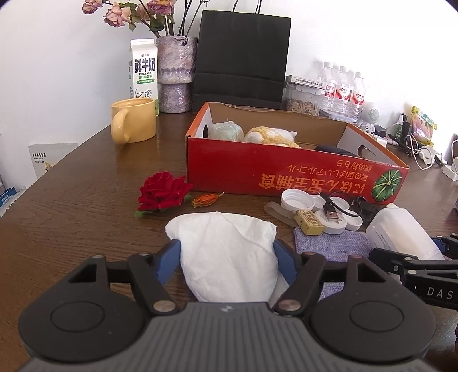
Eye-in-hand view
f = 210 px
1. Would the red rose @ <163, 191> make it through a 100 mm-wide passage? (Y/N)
Y
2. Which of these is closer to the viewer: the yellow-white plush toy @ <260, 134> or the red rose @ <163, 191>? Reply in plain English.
The closer one is the red rose.
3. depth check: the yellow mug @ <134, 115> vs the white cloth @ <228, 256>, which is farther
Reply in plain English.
the yellow mug
